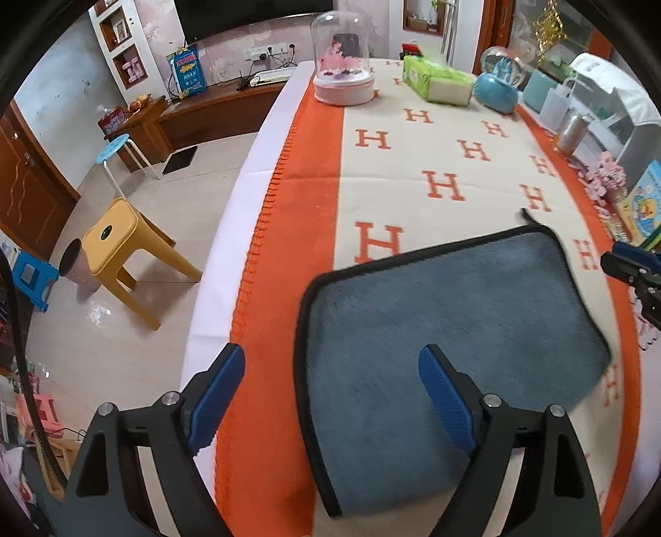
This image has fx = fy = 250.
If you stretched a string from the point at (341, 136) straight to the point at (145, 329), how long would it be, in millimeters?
1241

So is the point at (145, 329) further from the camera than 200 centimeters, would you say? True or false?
False

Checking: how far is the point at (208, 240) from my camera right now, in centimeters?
119.9

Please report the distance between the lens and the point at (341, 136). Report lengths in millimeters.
307

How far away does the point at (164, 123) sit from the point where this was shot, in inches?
55.5

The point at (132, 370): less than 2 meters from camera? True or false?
True

